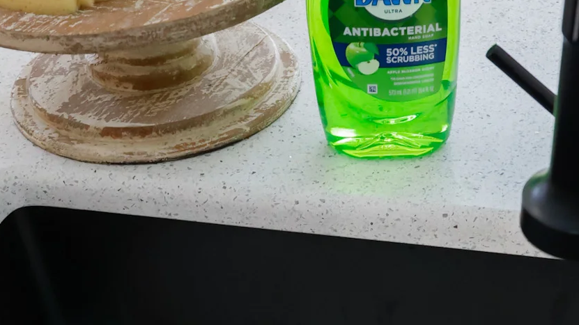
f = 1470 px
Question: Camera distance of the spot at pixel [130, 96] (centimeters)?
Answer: 101.8 cm

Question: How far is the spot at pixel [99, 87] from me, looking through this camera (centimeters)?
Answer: 102.9 cm

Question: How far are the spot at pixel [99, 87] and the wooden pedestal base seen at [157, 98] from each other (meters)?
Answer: 0.047 m

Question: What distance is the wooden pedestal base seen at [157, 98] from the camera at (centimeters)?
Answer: 101.4 cm

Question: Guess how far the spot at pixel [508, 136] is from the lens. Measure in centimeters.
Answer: 99.2 cm

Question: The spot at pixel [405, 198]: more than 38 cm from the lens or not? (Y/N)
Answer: Y

